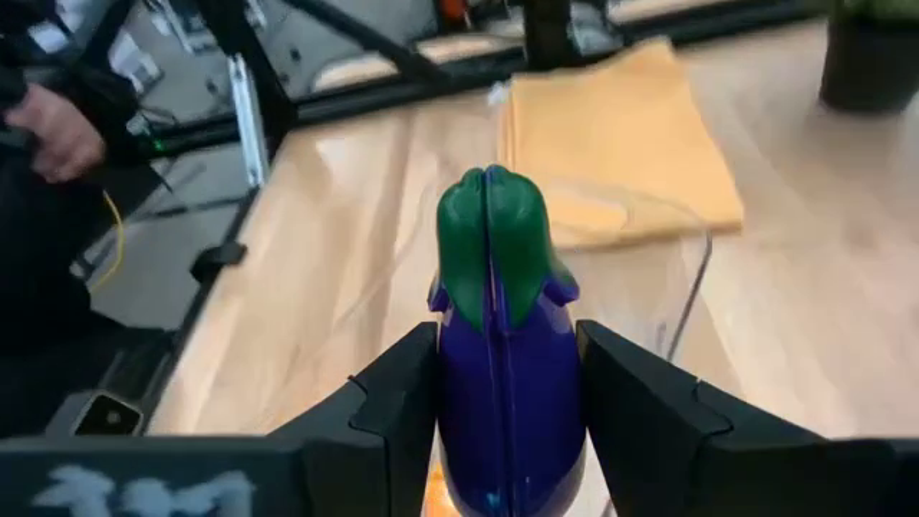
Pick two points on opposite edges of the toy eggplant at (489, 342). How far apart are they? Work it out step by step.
True size ≈ 2.6 cm
Edge pixels: (439, 345), (575, 338)
Apparent size = √((575 − 439)² + (345 − 338)²) = 136 px
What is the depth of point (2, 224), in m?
0.59
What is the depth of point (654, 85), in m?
0.45
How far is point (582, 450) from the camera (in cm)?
9.0
